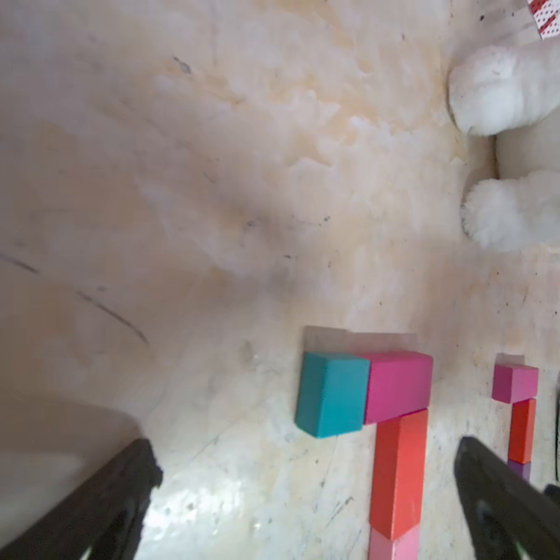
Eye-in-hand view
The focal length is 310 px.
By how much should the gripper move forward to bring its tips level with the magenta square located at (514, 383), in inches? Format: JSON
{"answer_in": 5.9}

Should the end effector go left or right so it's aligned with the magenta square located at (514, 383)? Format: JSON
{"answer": "right"}

